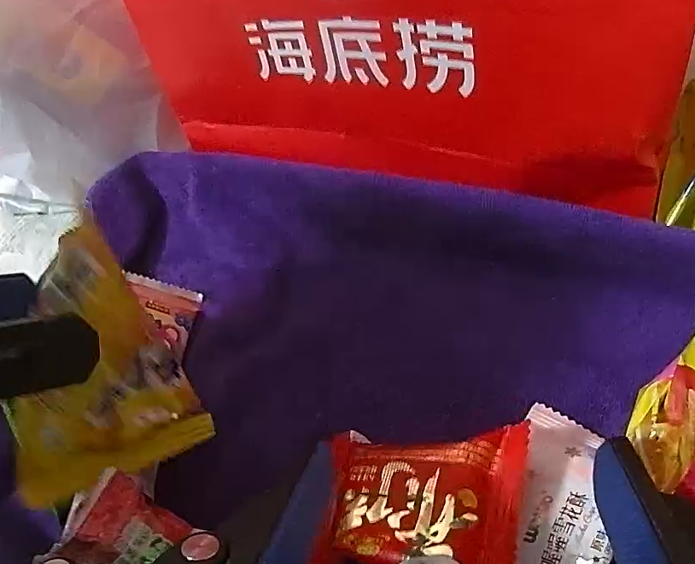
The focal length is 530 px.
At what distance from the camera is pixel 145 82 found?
26.8cm

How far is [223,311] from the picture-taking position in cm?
22.5

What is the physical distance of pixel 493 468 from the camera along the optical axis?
12.9 centimetres

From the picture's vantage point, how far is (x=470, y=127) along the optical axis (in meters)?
0.173

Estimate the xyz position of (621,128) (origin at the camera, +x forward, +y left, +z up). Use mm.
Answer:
(143, -83, 50)

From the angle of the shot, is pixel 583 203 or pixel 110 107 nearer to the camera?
pixel 583 203

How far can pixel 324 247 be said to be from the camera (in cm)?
22.7

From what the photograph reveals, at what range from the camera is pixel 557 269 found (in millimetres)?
185

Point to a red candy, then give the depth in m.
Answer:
(411, 508), 0.127 m

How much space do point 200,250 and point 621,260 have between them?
18.7cm

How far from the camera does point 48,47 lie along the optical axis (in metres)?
0.228

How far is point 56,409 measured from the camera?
12.6 cm

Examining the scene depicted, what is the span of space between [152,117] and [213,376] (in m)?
0.160

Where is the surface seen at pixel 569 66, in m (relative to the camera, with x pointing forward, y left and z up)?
(0.137, -0.063, 0.065)

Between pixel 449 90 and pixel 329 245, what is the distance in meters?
0.087

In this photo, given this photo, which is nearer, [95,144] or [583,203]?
[583,203]

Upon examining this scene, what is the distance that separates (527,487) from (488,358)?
56 mm

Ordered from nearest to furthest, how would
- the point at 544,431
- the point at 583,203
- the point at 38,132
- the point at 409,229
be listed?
the point at 544,431 → the point at 583,203 → the point at 409,229 → the point at 38,132
